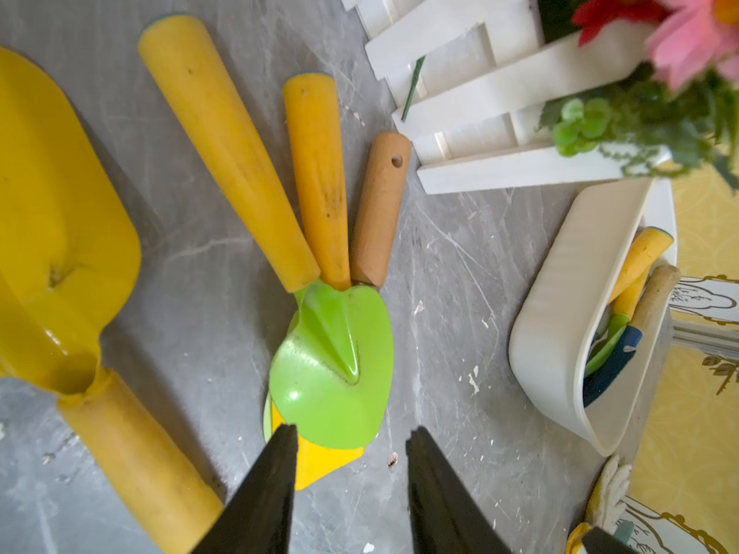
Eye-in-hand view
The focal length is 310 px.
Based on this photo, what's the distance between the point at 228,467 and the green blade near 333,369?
7.5 centimetres
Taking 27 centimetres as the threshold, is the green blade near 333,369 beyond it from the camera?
No
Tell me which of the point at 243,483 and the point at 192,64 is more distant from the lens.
The point at 192,64
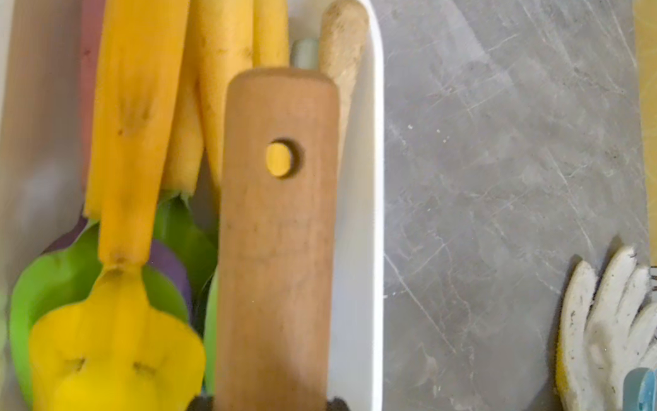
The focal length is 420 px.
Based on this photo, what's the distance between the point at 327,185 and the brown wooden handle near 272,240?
1.4 centimetres
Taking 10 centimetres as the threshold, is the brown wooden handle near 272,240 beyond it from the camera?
No
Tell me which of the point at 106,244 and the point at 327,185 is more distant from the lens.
The point at 106,244
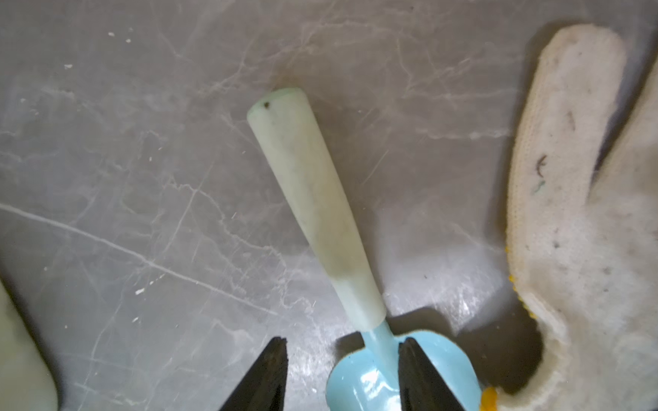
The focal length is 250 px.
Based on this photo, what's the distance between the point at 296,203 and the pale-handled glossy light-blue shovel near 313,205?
0.7 centimetres
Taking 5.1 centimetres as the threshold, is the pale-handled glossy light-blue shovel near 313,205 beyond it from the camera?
Yes
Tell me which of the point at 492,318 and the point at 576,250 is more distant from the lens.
The point at 492,318
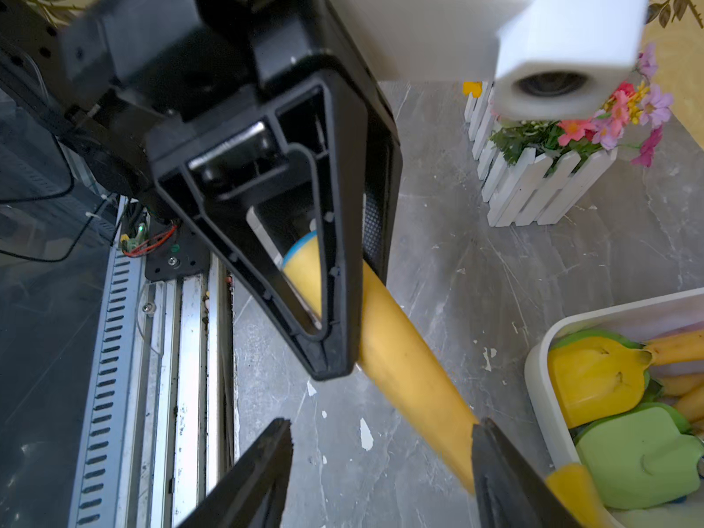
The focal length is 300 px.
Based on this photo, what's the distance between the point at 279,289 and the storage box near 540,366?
25.7 centimetres
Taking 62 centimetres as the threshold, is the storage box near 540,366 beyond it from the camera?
No
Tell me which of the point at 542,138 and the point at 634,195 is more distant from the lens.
The point at 634,195
